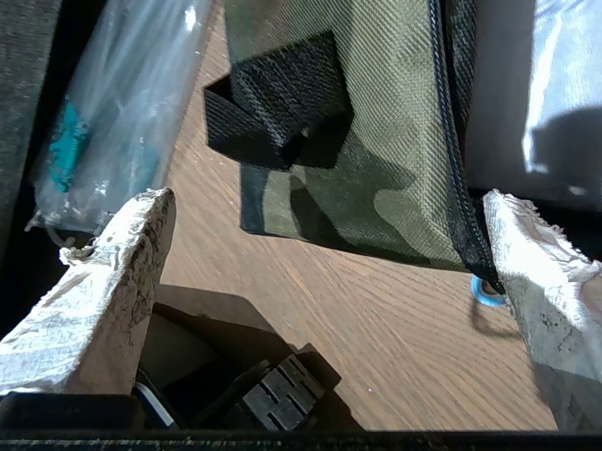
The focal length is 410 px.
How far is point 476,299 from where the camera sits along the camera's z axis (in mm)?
333

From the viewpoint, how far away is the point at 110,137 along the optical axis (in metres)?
0.46

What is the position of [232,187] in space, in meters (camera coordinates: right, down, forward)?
(-0.078, -0.043, 0.453)

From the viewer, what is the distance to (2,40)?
1.203ft

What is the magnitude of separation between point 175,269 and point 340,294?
24.7 cm

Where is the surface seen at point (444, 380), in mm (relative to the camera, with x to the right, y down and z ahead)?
(130, 141, 366)

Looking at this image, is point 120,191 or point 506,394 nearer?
point 506,394

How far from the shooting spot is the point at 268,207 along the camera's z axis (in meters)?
0.20

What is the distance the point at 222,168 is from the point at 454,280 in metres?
0.27

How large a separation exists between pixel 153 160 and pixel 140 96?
0.07m

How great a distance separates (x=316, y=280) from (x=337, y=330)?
5.6cm

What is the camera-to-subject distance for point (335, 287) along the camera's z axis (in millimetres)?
409

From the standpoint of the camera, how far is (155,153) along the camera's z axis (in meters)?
0.47

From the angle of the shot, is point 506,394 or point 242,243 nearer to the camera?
point 506,394

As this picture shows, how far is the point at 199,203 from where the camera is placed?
481 millimetres

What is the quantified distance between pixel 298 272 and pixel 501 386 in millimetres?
212

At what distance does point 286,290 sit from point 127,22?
1.113ft

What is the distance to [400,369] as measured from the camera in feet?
1.27

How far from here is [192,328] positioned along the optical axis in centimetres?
54.8

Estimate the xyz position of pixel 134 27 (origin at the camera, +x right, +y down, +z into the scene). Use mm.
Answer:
(-182, -215, 432)
